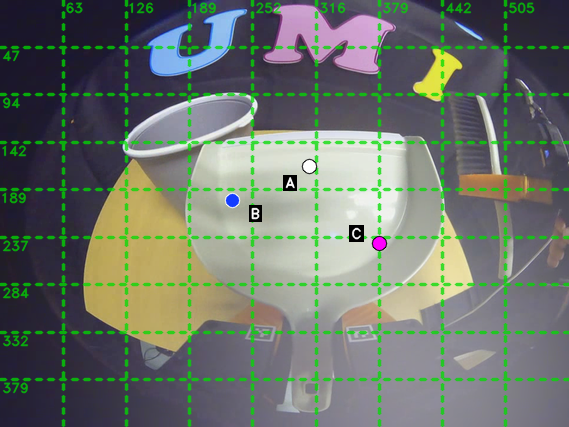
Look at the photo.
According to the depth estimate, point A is 13.4 centimetres from the camera.
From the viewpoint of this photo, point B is 14.4 centimetres away.
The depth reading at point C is 12.4 centimetres.
